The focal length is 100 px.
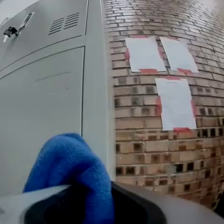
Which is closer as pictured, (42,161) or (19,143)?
(42,161)

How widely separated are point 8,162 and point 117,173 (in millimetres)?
481

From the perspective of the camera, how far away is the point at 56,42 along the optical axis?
16.6cm

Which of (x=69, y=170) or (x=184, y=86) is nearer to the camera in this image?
(x=69, y=170)

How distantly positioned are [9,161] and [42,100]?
4.88 inches

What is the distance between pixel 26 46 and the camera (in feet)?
0.591

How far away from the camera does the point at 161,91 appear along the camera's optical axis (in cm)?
57.6

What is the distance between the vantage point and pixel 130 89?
0.587 metres

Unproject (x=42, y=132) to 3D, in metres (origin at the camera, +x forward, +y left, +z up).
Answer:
(0.121, 0.097, -0.026)

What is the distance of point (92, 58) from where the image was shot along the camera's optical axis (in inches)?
5.67

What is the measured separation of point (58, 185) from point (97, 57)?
0.536 feet

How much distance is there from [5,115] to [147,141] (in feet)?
1.833

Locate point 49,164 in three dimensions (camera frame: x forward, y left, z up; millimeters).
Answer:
(74, 56, -46)

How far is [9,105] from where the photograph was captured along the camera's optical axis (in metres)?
0.139

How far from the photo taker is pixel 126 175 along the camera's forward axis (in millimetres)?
470

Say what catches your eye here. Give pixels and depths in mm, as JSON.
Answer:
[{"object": "brick wall", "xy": [164, 126], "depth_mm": 524}]

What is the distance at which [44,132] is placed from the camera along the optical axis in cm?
12.0

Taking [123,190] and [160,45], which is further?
[160,45]
